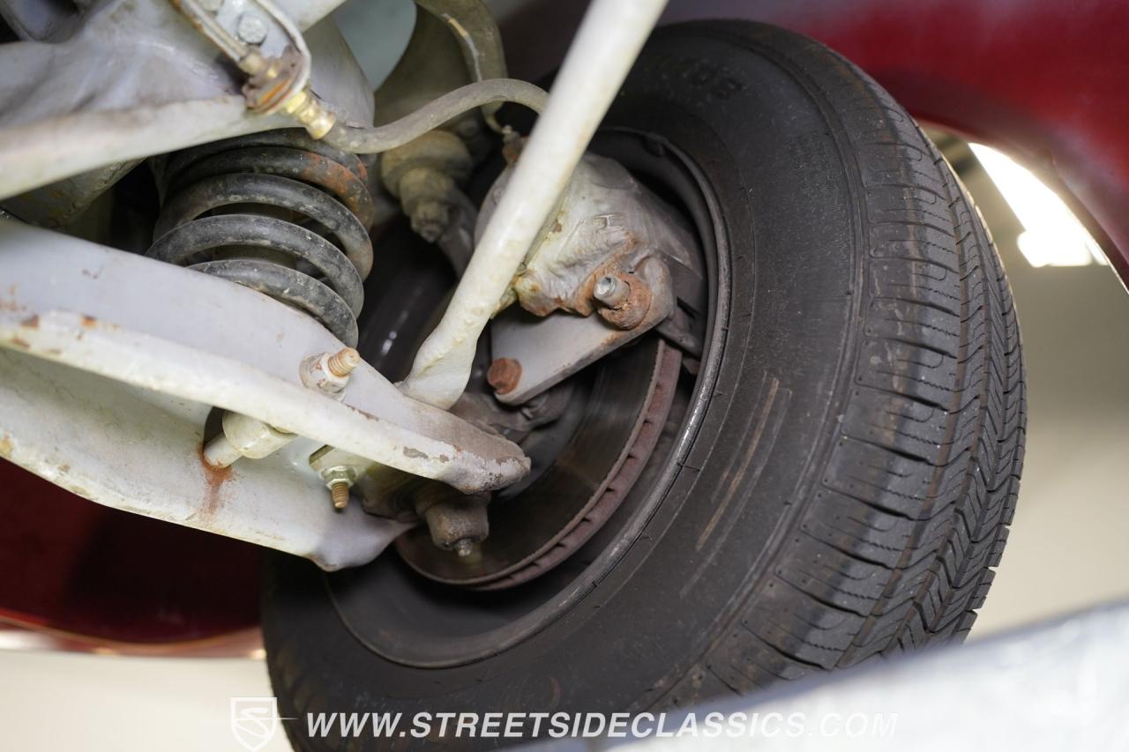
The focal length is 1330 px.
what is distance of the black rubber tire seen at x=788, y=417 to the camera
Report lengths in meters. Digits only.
0.804
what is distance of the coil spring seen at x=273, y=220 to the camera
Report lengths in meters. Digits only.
0.820
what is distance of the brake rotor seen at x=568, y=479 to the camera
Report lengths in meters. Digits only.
0.986
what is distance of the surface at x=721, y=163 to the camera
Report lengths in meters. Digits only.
0.925
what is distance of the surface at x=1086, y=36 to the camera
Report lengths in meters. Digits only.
1.117
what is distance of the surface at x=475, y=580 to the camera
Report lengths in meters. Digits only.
1.000
